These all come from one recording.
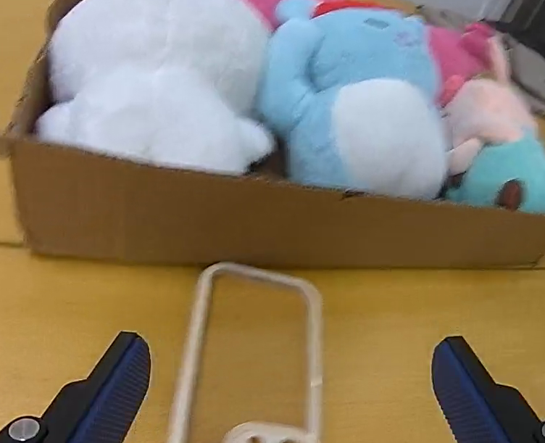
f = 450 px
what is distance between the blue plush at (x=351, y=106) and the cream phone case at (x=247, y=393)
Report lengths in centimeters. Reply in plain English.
Roughly 18.2 centimeters.
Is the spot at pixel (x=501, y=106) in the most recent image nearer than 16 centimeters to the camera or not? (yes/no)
no
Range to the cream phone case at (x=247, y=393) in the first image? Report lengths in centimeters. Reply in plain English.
Roughly 22.6 centimeters from the viewpoint.
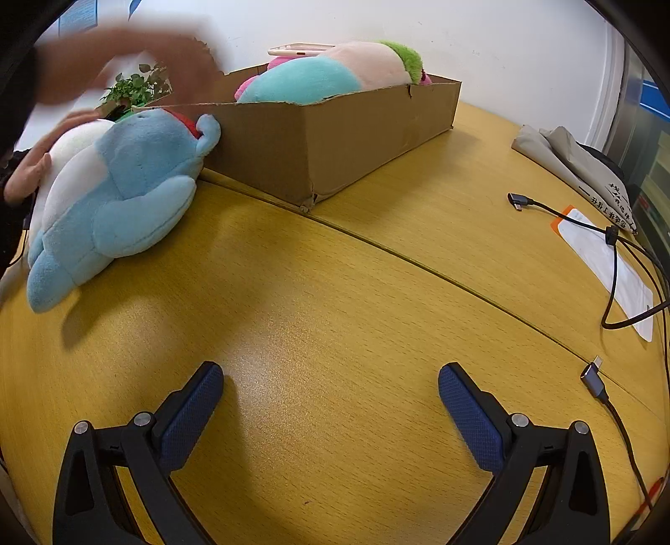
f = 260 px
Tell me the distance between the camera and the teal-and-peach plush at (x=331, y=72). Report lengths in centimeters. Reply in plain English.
Approximately 14.5 centimeters.
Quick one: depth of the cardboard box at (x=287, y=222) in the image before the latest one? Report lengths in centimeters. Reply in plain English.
24.8 centimeters, roughly.
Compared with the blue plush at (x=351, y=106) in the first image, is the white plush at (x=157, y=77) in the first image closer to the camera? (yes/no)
yes
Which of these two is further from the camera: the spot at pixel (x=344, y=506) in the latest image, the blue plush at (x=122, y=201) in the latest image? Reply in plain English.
Probably the blue plush at (x=122, y=201) in the latest image.
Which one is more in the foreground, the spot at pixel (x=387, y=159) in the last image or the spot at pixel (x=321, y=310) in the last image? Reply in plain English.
Closer: the spot at pixel (x=321, y=310) in the last image
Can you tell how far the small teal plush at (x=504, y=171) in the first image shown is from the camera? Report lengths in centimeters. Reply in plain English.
Estimated at 30.6 centimeters.
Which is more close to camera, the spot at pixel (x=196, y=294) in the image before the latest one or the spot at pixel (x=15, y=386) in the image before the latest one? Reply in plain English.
The spot at pixel (x=15, y=386) in the image before the latest one is closer.
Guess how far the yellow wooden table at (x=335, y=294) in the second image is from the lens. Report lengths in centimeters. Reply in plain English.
It's roughly 13.8 centimeters from the lens.
